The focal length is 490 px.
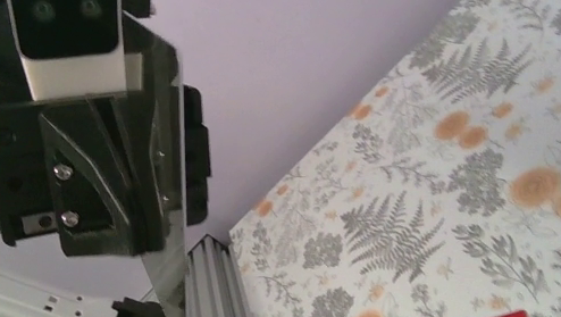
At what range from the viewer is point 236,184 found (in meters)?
0.803

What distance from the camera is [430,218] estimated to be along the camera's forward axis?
1.637 ft

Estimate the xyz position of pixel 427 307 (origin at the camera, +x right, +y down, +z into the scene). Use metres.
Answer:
(0.127, 0.130, 0.434)

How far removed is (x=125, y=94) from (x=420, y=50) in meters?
0.596

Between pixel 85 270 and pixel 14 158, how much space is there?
2.155 ft

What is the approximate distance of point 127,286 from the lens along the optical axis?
2.716 ft

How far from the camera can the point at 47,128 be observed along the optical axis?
186mm

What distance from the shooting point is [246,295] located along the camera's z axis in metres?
0.637

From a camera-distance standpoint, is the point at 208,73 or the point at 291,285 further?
the point at 208,73

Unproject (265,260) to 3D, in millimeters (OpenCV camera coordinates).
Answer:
(-22, 139, 662)

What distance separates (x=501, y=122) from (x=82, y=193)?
448mm

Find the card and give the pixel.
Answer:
(169,269)

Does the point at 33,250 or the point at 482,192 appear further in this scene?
the point at 33,250

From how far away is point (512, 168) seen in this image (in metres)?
0.469

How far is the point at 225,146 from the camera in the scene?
2.545 ft

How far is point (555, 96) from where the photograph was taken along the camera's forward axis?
491 millimetres

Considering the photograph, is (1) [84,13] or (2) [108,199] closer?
(2) [108,199]

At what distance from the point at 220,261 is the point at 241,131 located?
0.689 ft
